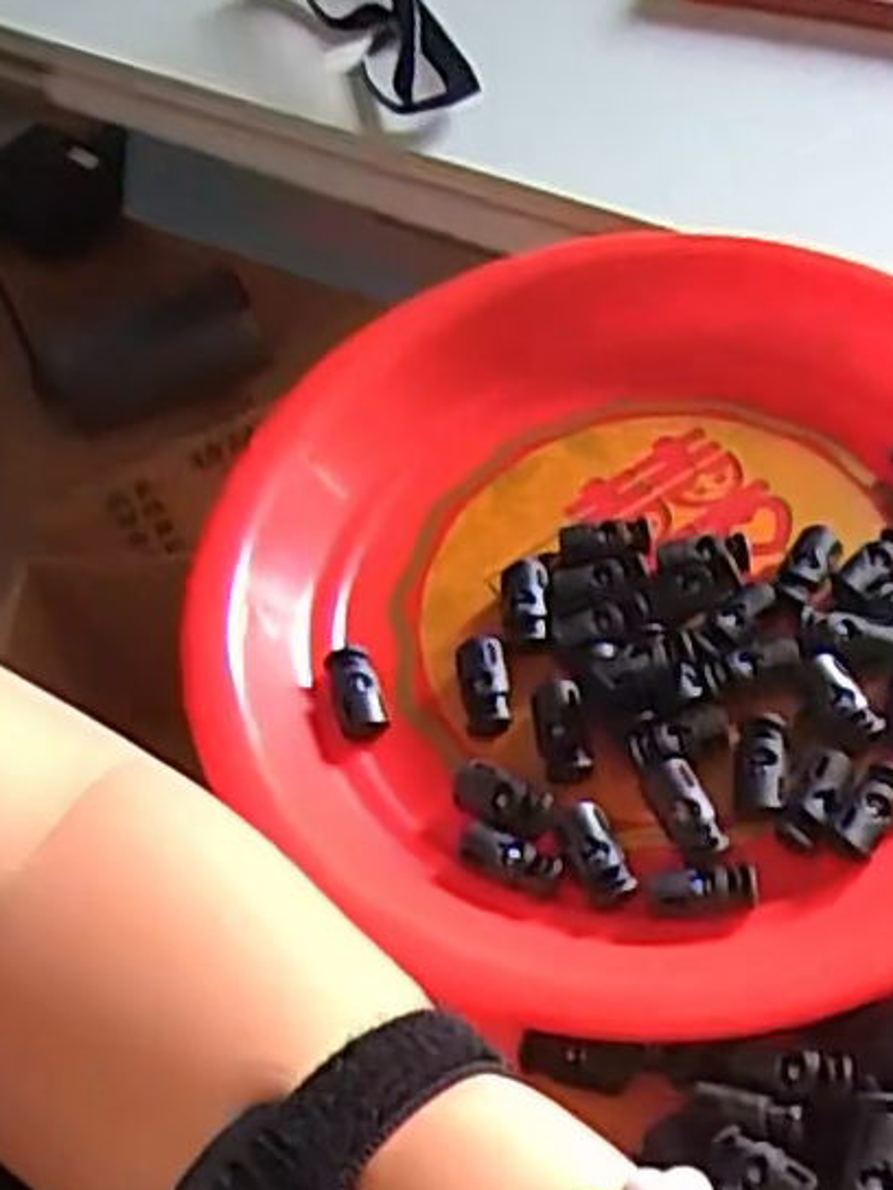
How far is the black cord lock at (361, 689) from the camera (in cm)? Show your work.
Edge pixels: (342, 647), (369, 743)
Real size ≈ 2.8 cm
Apparent size = √((369 - 342)² + (743 - 647)²) = 100 px
Focal length ≈ 1380 px
Distance = focal length · real size / apparent size = 1380 · 2.8 / 100 = 38.6 cm
